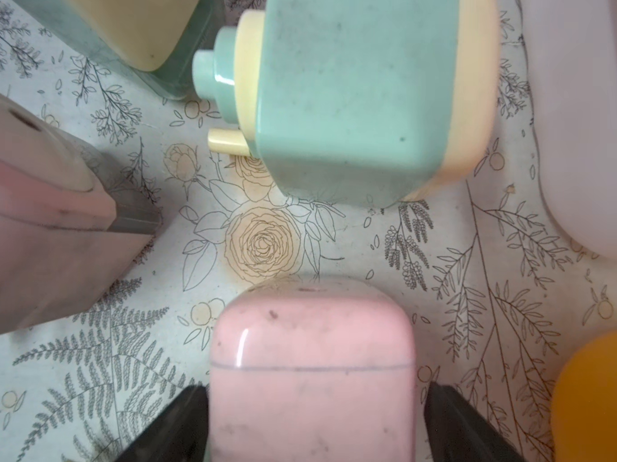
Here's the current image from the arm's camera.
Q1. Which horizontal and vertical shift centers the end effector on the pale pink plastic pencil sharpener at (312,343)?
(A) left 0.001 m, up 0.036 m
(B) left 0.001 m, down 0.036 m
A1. (A) left 0.001 m, up 0.036 m

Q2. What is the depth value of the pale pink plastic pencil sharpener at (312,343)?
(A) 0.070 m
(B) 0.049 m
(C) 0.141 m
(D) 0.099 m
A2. (A) 0.070 m

